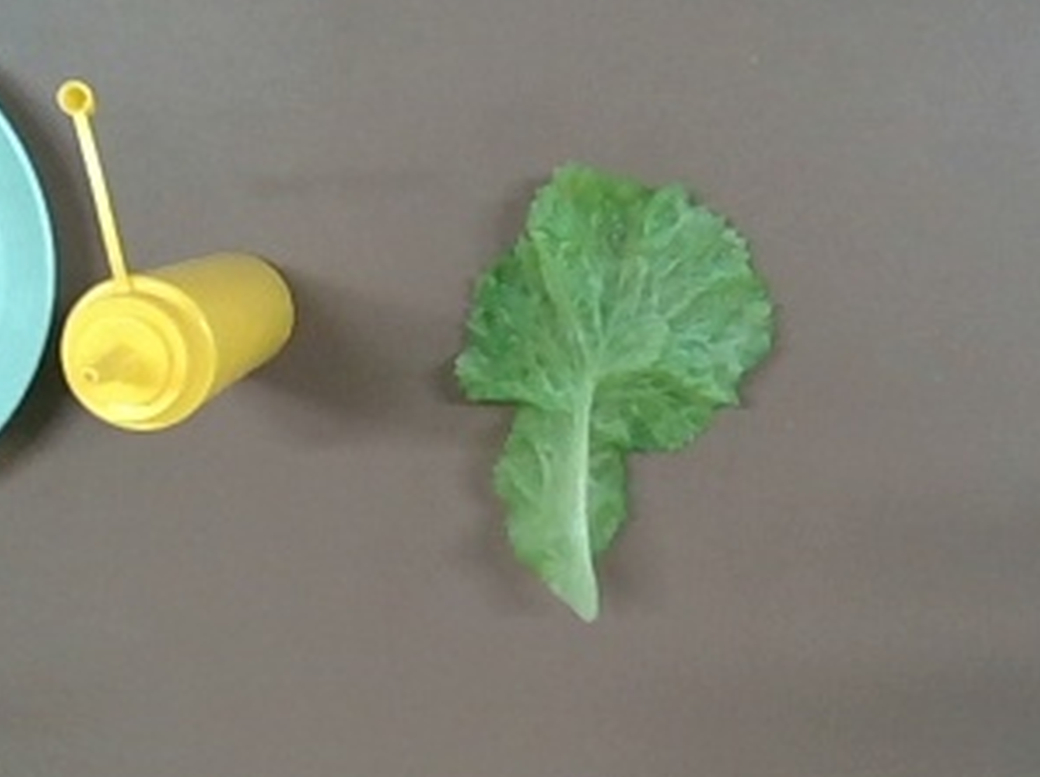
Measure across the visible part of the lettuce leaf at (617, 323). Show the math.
True size ≈ 14.2 cm
Edge pixels: (499, 503), (698, 203)
Size in pixels = sqrt((698 - 499)^2 + (503 - 203)^2) = 360 px
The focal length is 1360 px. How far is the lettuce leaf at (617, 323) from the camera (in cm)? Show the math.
Depth = focal length * true size / size in pixels = 1360 * 14.2 / 360 = 53.6 cm
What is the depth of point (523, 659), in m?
0.575
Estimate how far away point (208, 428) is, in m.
0.560
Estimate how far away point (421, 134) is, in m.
0.537
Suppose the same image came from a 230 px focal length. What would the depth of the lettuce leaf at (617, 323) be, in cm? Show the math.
Depth = focal length * true size / size in pixels = 230 * 14.2 / 360 = 9.1 cm
